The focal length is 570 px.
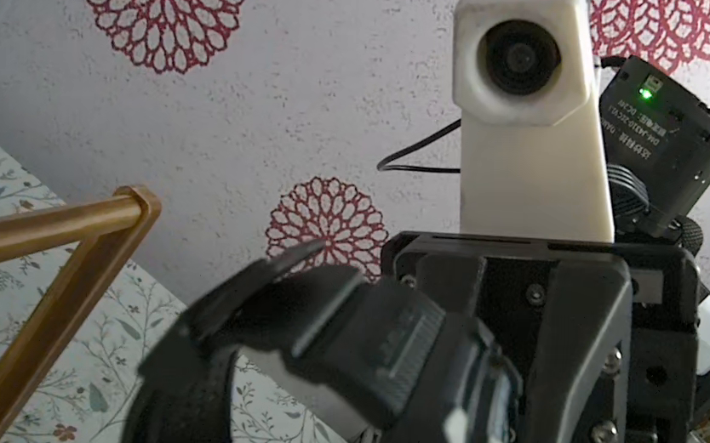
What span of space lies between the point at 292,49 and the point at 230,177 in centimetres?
18.1

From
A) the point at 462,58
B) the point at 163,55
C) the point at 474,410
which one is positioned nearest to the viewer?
the point at 474,410

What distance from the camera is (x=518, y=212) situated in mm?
157

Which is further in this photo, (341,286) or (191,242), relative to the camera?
(191,242)

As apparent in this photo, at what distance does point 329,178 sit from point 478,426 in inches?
27.99

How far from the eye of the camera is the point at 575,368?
118 millimetres

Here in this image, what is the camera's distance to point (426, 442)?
0.077 meters

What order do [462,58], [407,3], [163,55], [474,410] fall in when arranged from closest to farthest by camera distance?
[474,410] < [462,58] < [407,3] < [163,55]

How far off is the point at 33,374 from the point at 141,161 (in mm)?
460

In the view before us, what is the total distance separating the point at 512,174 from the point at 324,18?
64.0cm

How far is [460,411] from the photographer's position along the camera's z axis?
0.263 feet

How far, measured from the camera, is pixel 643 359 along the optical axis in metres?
0.147

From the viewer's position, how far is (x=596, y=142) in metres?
0.143

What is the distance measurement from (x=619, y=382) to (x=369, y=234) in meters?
0.661

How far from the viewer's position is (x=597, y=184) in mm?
146

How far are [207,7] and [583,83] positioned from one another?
717mm

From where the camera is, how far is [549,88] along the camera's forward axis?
139mm

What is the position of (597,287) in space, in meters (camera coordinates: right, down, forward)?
(0.058, 0.015, 0.129)

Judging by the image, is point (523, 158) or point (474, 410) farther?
point (523, 158)

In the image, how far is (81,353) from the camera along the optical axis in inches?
23.88

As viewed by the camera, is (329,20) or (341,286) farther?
(329,20)

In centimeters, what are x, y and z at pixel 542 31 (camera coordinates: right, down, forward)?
(4.6, -4.4, 13.4)

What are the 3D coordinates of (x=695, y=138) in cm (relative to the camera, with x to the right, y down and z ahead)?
(13.5, -3.1, 20.7)
